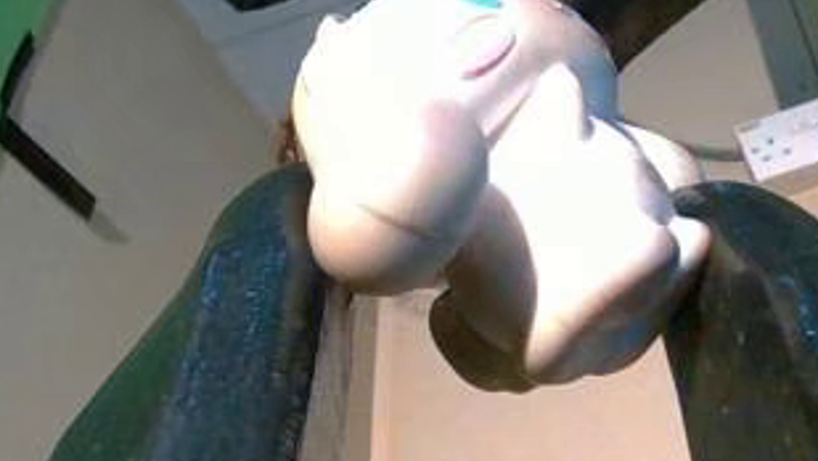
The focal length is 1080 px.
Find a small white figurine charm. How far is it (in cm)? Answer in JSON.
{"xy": [483, 181], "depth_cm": 8.3}
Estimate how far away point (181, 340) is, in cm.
7.0
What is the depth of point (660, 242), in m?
0.09
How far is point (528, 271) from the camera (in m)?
0.08
